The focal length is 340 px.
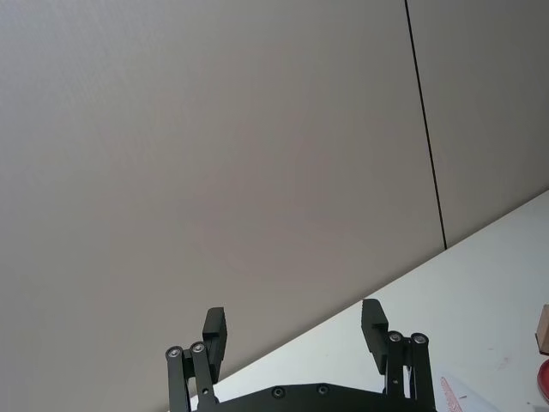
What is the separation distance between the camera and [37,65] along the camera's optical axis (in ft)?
0.960

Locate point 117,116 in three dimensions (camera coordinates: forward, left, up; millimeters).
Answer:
(326, 152, 89)

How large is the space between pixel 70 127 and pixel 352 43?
0.342 metres

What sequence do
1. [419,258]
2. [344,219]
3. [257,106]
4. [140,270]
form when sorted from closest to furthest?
[140,270] < [257,106] < [344,219] < [419,258]

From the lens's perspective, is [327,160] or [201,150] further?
[327,160]

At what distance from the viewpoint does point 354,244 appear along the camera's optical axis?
48.2cm

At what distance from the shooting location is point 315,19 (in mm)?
403

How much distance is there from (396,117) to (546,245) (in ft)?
0.830

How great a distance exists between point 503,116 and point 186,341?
64.0cm

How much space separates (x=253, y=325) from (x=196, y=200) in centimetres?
17.6

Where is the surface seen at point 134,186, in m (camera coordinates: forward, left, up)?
(0.342, 0.142, 0.021)

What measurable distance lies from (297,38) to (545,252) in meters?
0.399

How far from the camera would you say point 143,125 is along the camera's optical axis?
338 millimetres

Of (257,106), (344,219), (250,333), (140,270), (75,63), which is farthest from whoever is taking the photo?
(344,219)

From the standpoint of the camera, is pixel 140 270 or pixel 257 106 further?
pixel 257 106

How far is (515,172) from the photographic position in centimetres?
64.4

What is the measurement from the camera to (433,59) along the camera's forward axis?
1.635 feet

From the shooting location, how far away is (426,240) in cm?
55.3

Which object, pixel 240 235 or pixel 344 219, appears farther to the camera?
pixel 344 219

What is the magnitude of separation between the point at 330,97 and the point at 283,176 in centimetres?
11.9

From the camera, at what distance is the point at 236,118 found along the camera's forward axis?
1.242 feet

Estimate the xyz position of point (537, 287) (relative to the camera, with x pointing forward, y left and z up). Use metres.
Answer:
(0.365, -0.289, -0.088)

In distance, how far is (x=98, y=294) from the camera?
1.124 feet
